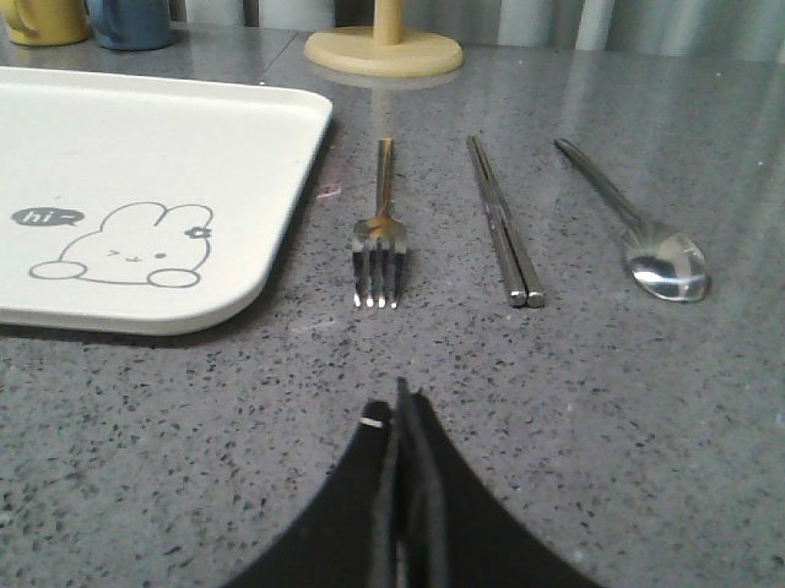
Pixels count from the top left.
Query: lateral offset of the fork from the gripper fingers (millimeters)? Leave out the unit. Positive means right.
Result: -9
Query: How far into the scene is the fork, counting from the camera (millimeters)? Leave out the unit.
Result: 258
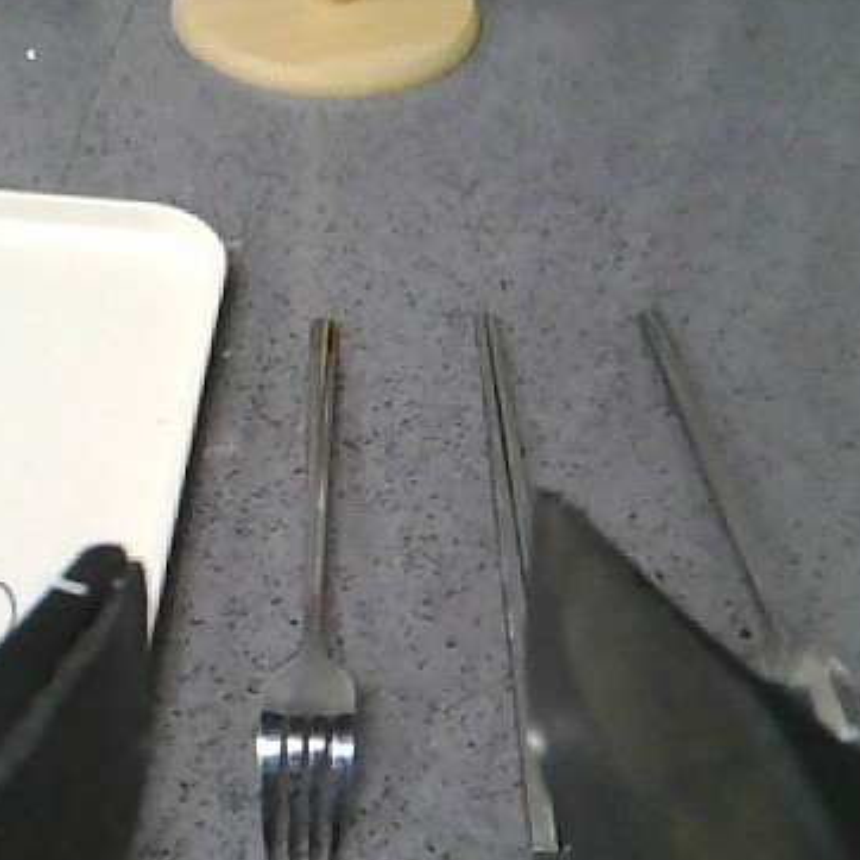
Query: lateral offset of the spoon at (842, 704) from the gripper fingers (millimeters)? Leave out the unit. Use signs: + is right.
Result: 134
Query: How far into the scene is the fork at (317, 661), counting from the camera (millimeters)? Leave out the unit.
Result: 305
